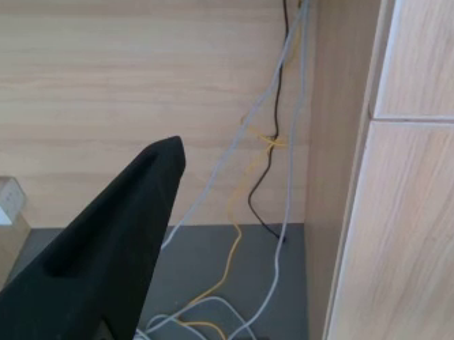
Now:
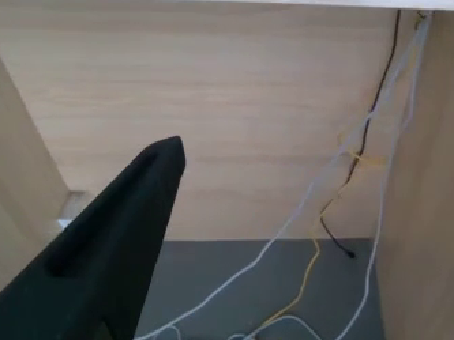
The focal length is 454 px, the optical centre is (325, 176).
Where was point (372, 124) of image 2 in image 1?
[282, 106]
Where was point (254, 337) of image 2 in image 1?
[176, 318]
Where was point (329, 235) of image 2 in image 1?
[258, 220]
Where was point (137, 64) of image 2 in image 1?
[37, 47]
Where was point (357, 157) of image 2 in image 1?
[273, 141]
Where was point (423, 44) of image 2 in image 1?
[315, 21]
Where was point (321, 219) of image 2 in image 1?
[249, 204]
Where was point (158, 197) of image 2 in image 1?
on the gripper
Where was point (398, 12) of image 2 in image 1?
out of view
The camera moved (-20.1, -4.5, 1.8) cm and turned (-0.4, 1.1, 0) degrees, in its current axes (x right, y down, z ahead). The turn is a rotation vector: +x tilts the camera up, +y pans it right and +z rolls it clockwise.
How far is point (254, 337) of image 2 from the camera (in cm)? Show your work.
Same point in image 1: (176, 318)
Lens distortion: small
Corrected for the turn = (176, 318) rotated by (0.4, -1.1, 0) degrees = (167, 315)
Shift in x = 167 - 254 = -87 px
Pixels from centre = 167 - 325 = -158 px
Depth = (focal length * move right - pixels from centre * move ahead) / shift = (454 * (-20.1) - (-158) * 1.8) / (-87) = (-9125.4 - (-284.4)) / (-87) = -8841 / (-87) = 101.6 cm
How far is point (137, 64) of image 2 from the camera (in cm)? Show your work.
Same point in image 1: (37, 47)
Lens distortion: small
Corrected for the turn = (37, 47) rotated by (0.4, -1.1, 0) degrees = (24, 42)
Shift in x = 24 - 137 = -113 px
Pixels from centre = 24 - 325 = -301 px
Depth = (focal length * move right - pixels from centre * move ahead) / shift = (454 * (-20.1) - (-301) * 1.8) / (-113) = (-9125.4 - (-541.8)) / (-113) = -8583.6 / (-113) = 76.0 cm
